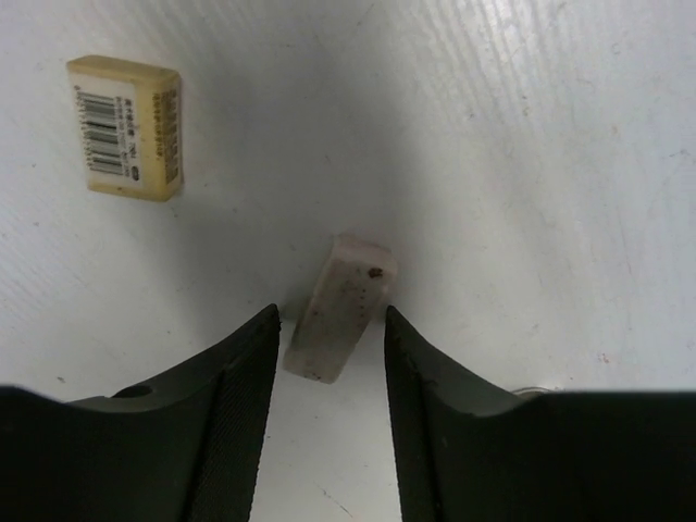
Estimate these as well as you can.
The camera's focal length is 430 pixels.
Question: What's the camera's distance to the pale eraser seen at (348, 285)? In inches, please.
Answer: 5.1in.

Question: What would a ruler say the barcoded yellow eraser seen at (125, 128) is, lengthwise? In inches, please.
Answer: 1.3in.

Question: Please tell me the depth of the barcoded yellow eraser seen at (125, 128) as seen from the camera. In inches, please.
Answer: 4.1in.

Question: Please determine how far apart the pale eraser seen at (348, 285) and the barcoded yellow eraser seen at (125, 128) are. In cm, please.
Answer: 7.3cm.

